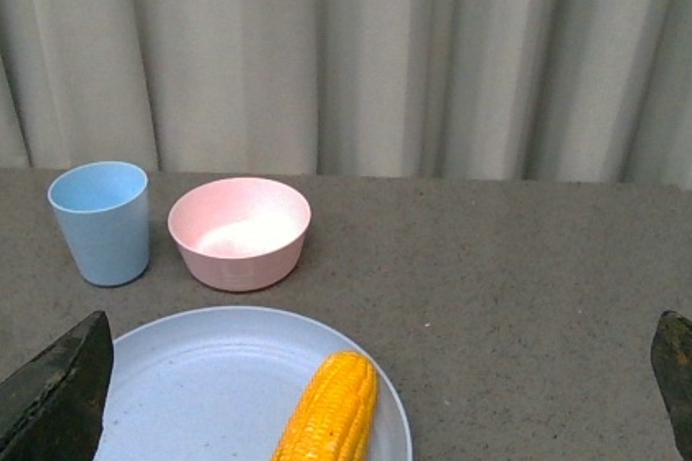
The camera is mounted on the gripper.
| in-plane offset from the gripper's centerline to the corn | 1 centimeter to the left and 23 centimeters down |
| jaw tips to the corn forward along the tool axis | 15 centimeters |
